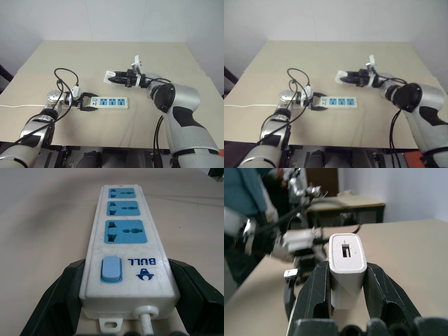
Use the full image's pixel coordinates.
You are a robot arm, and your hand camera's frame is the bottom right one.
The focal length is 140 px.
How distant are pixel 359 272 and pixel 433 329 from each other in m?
0.042

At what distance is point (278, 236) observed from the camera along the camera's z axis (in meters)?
0.282

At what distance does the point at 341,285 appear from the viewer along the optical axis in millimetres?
88

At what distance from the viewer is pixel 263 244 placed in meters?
0.280

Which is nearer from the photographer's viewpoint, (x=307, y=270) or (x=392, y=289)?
(x=392, y=289)

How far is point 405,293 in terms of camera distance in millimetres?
64

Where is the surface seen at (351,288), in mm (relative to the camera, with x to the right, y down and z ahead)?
(12, 24, 91)

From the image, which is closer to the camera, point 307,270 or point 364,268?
point 364,268

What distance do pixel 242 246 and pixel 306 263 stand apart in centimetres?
13.7

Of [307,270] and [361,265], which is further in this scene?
[307,270]

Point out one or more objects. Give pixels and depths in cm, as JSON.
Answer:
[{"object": "charger", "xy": [347, 259], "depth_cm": 8.7}, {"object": "person", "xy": [244, 199], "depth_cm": 91.4}]

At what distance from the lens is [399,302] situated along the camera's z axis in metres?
0.060

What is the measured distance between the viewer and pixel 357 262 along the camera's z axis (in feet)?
0.279

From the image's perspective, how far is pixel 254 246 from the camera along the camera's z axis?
27.8 cm

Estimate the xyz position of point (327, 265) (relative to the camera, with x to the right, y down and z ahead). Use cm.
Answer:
(-0.4, 0.9, 8.7)

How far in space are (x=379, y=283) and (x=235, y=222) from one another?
295mm

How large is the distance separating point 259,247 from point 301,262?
10.5 centimetres

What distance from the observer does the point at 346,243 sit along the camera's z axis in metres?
0.097
